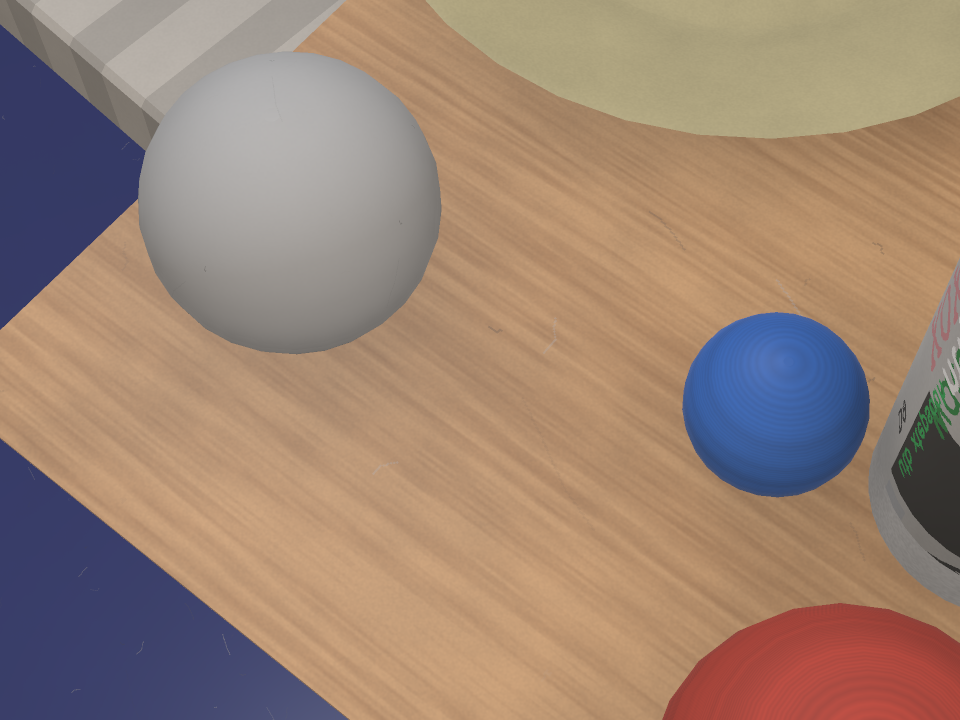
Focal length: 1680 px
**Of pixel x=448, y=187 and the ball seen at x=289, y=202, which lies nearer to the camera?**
The ball seen at x=289, y=202

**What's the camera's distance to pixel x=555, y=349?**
39.2 cm

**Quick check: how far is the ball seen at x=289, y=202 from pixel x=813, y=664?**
13.7 cm

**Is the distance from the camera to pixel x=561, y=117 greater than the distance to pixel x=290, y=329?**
Yep

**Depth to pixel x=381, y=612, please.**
36.3 cm

